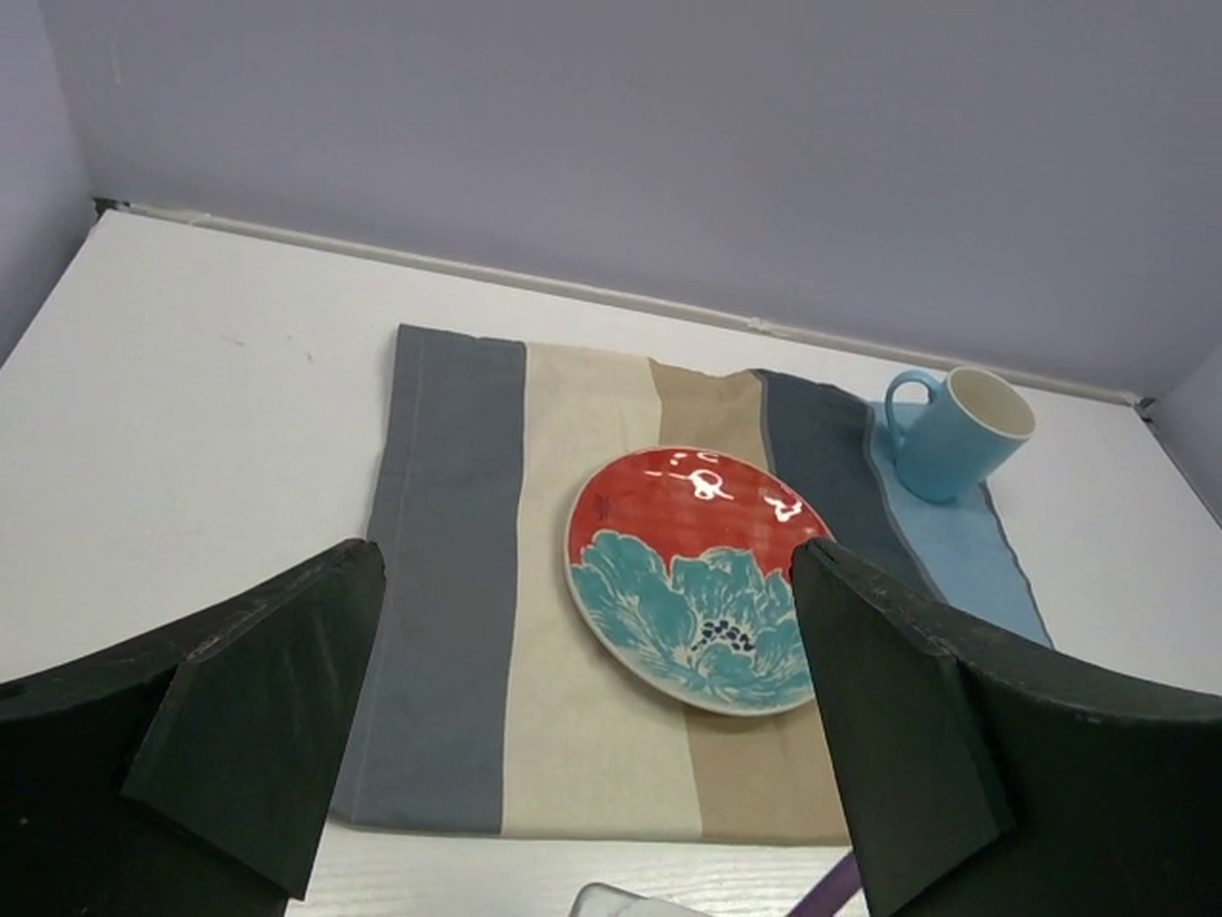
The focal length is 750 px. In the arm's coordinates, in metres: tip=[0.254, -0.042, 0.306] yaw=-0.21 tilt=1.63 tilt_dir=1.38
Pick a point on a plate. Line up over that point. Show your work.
Plate: pixel (680, 543)
Going straight down, the gripper lands at: (436, 905)
Gap right in the picture ≈ 0.138 m
Gap up in the picture ≈ 0.242 m
Picture right, in the arm's axes = (cos(yaw), sin(yaw)) = (cos(-0.21), sin(-0.21)) = (0.978, -0.208)
Picture up, in the arm's axes = (-sin(yaw), cos(yaw)) = (0.208, 0.978)
Move = gap right · picture right + gap up · picture up = 0.138 · (0.978, -0.208) + 0.242 · (0.208, 0.978) = (0.185, 0.208) m
Target = tip + move = (0.254, -0.042) + (0.185, 0.208) = (0.439, 0.166) m
Length of the move = √(0.185² + 0.208²) = 0.278 m
Lined up before moving (within 0.02 m)? 0.278 ≥ 0.02, so no
